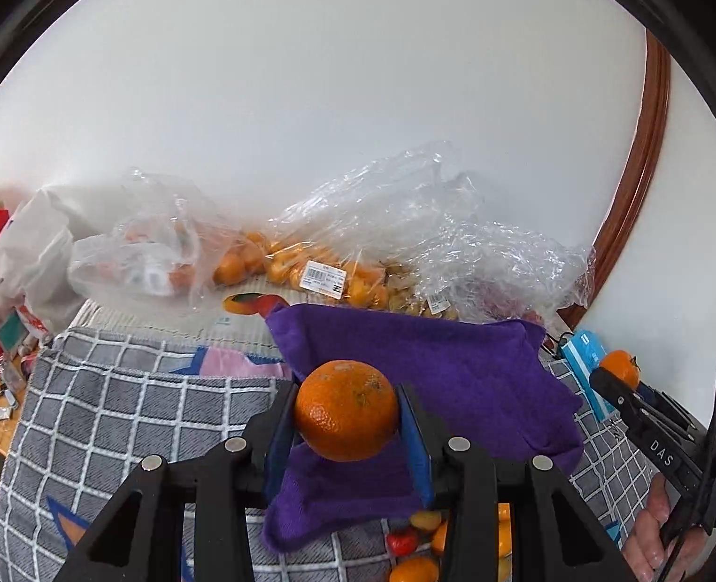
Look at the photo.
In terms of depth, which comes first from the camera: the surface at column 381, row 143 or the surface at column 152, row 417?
surface at column 152, row 417
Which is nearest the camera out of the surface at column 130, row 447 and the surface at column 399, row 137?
surface at column 130, row 447
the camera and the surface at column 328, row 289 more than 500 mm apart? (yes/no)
no
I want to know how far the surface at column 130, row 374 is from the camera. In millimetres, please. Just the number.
200
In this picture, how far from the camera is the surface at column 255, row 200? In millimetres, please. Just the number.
389
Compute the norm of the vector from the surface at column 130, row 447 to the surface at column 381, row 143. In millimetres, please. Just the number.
454
